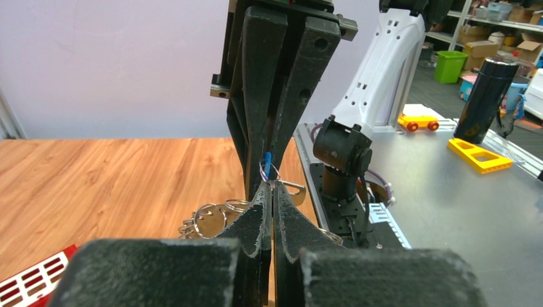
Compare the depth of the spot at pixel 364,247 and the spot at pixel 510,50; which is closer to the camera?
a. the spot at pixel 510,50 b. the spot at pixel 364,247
b. the spot at pixel 364,247

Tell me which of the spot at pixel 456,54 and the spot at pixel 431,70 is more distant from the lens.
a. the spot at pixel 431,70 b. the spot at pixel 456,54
a. the spot at pixel 431,70

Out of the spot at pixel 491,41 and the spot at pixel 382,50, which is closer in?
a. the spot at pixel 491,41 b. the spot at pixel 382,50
b. the spot at pixel 382,50

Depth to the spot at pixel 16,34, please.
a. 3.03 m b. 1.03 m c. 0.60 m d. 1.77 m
c. 0.60 m

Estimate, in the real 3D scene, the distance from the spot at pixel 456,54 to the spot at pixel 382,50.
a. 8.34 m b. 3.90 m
b. 3.90 m

